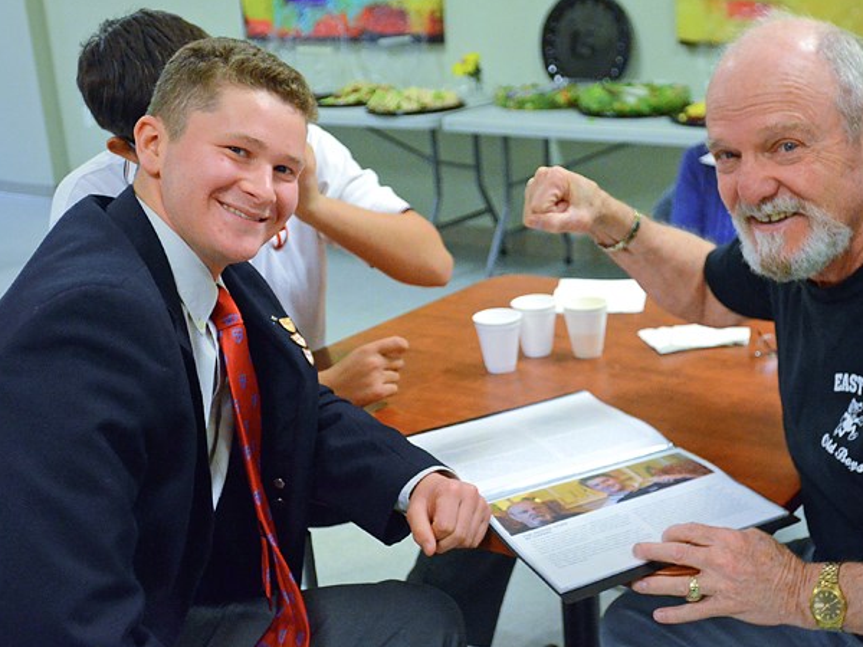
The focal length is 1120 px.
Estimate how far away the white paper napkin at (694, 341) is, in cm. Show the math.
Endpoints: (643, 341), (750, 330)
Physical size ≈ 19.4 cm
Size in pixels = √((750 − 643)² + (341 − 330)²) = 108 px
Distance = focal length × physical size / size in pixels = 1120 × 19.4 / 108 = 201.2 cm
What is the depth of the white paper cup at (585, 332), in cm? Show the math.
Endpoints: (585, 296), (585, 359)
Physical size ≈ 10.9 cm
Size in pixels = 359 − 296 = 63 px
Distance = focal length × physical size / size in pixels = 1120 × 10.9 / 63 = 193.8 cm
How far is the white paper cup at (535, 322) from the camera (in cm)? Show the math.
Endpoints: (533, 293), (533, 358)
Physical size ≈ 11.5 cm
Size in pixels = 358 − 293 = 65 px
Distance = focal length × physical size / size in pixels = 1120 × 11.5 / 65 = 198.2 cm
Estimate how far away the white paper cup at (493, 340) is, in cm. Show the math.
Endpoints: (496, 307), (496, 374)
Physical size ≈ 11.4 cm
Size in pixels = 374 − 307 = 67 px
Distance = focal length × physical size / size in pixels = 1120 × 11.4 / 67 = 190.6 cm
